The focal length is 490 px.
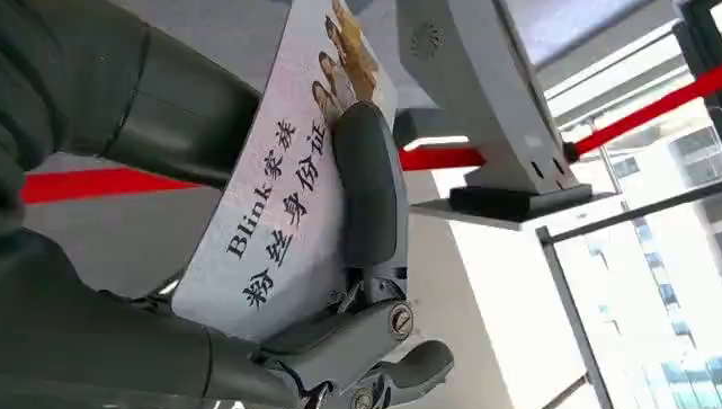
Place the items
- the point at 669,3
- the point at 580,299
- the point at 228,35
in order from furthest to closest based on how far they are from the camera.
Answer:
the point at 580,299 → the point at 669,3 → the point at 228,35

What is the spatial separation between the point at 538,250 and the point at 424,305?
3.448ft

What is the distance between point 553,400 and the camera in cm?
317.3

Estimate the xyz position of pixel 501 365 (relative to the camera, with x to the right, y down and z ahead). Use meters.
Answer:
(0.860, 0.987, 2.923)

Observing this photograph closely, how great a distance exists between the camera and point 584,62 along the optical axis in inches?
120.80

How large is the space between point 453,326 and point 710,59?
7.057 ft

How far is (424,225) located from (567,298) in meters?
1.326

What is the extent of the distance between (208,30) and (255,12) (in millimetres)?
183

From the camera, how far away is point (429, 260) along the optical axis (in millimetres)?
3249

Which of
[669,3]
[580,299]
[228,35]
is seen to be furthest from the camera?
[580,299]

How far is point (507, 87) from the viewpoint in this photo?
3.998ft

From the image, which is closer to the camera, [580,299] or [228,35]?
[228,35]

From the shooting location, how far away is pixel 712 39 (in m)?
2.745

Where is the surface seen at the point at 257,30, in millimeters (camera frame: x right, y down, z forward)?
(-398, -664, 1903)

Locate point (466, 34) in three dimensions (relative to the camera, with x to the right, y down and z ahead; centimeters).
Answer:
(25.4, -40.8, 118.9)

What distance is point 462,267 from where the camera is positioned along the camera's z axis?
3.055 metres

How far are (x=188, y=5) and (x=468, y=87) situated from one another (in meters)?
1.037

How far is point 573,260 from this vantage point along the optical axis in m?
3.668

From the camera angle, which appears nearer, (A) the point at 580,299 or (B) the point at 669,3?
(B) the point at 669,3

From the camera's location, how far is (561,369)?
3.336 meters

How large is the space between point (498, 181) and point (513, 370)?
7.332 ft

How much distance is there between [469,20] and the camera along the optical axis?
1.217 metres
